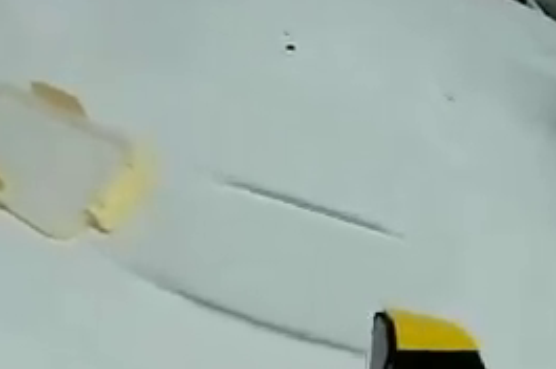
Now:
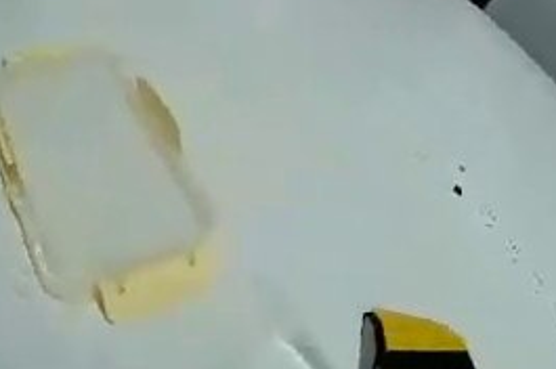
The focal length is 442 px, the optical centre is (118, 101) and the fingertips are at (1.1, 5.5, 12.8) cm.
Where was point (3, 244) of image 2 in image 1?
[5, 228]
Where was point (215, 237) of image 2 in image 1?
[139, 149]
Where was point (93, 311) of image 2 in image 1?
[91, 232]
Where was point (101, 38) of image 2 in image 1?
out of view
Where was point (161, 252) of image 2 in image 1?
[110, 174]
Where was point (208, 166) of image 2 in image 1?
[111, 114]
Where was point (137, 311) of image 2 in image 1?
[121, 214]
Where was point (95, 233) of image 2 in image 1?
[62, 187]
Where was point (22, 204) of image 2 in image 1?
[5, 195]
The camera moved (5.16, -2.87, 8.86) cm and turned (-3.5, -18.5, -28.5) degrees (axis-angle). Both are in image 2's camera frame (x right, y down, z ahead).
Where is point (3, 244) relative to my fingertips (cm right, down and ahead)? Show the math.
Same point in image 1: (5, 228)
Lens distortion: significant, but it mostly cancels in the depth
With the camera's turn undone = (5, 228) rotated by (3.5, 18.5, 28.5) degrees = (108, 164)
Parallax in x = 108 - 3 = 105 px
Pixels from centre = 108 - 118 = -10 px
Depth = (focal length × move right - pixels from centre × move ahead) / parallax = (442 × 5.16 - (-10) × 8.86) / 105 = (2280.72 - (-88.6)) / 105 = 2369.32 / 105 = 22.6 cm
Right of the camera ≈ -6.3 cm
Down from the camera ≈ 7.8 cm
Offset = (right, down, depth) - fingertips = (-6.3, 7.8, 22.6) - (1.1, 5.5, 12.8) = (-7.4, 2.3, 9.8) cm
Between the fingers? no
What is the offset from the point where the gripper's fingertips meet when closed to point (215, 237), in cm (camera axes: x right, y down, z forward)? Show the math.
Same point in image 1: (139, 149)
Lens distortion: too large to triangulate
Estimated depth ≈ 24.5 cm
Right of the camera ≈ 5.6 cm
Down from the camera ≈ 8.0 cm
Offset = (right, down, depth) - fingertips = (5.6, 8.0, 24.5) - (1.1, 5.5, 12.8) = (4.5, 2.5, 11.7) cm
Between the fingers? no
